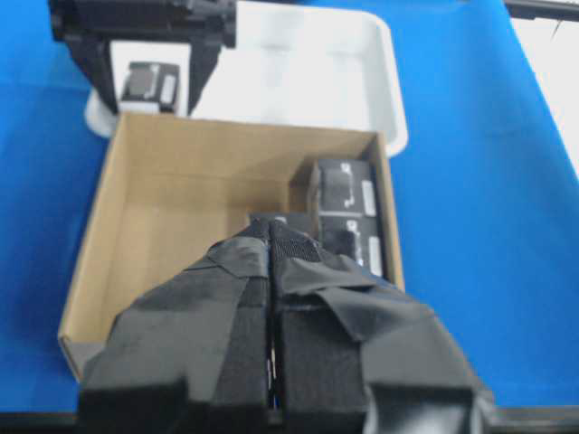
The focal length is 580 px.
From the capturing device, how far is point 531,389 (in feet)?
1.49

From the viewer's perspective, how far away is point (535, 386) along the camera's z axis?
17.97 inches

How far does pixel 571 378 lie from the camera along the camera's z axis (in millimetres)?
466

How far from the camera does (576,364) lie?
18.62 inches

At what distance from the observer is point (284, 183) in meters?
0.54
